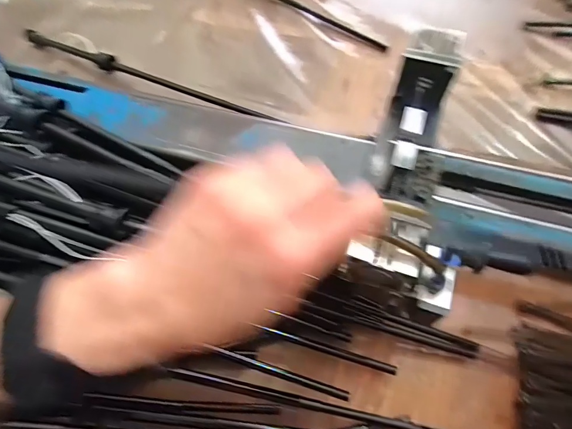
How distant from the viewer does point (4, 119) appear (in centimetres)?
42.5

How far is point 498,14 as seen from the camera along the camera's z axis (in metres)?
0.634

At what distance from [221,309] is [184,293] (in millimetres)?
19

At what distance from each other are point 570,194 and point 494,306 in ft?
0.448

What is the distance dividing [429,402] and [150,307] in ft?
1.042

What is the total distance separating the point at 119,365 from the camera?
168 mm

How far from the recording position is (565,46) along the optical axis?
0.583m

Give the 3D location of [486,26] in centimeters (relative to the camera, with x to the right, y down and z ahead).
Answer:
(32.9, -30.9, 62.9)

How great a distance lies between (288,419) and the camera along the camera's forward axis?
36.0 cm

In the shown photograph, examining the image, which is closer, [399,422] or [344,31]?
[399,422]

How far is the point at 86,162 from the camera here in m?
0.403

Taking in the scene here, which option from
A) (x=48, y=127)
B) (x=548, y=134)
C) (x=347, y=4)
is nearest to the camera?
(x=48, y=127)

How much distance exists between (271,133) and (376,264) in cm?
21.0

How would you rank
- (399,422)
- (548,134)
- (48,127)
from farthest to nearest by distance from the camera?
(548,134) > (48,127) > (399,422)

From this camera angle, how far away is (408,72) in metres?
0.373

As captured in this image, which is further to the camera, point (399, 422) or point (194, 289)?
point (399, 422)

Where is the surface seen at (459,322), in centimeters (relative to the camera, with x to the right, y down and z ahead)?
(18.6, 11.6, 39.8)

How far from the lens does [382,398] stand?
1.217 feet

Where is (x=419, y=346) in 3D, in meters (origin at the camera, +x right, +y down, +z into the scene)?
(0.140, 0.139, 0.387)

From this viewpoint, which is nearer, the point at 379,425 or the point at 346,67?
the point at 379,425

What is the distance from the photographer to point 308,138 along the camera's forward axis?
0.424 metres

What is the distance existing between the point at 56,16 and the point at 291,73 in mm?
426

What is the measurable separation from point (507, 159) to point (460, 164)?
15.8cm
